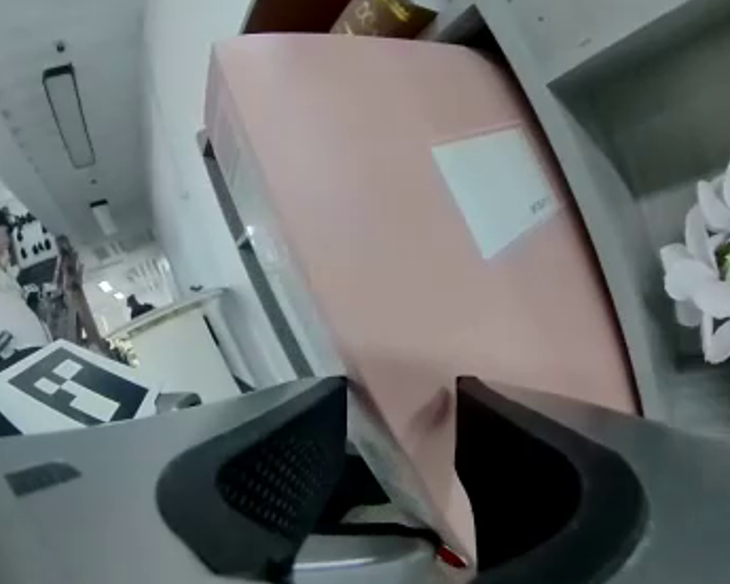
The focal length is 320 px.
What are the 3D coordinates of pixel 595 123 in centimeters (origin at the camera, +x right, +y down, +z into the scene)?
(17.0, -11.8, 17.7)

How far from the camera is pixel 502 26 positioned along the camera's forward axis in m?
0.124

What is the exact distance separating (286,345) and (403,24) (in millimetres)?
611

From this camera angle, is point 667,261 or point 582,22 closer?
point 667,261

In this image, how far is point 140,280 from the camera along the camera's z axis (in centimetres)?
447.3

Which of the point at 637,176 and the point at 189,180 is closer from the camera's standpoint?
the point at 637,176

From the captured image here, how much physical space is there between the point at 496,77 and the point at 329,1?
0.311 metres

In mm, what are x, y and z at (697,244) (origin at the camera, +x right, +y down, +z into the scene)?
(180, -16, 121)

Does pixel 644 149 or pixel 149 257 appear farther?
pixel 149 257

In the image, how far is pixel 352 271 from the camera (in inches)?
4.72

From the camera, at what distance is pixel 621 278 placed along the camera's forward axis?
0.145m

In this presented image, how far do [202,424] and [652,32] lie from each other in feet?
0.806

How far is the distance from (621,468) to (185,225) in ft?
7.394

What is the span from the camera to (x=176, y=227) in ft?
7.329

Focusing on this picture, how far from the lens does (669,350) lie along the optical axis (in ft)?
0.626

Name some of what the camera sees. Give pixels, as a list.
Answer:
- white label [494,189]

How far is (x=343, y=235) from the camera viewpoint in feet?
0.391

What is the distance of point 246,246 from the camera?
0.634m
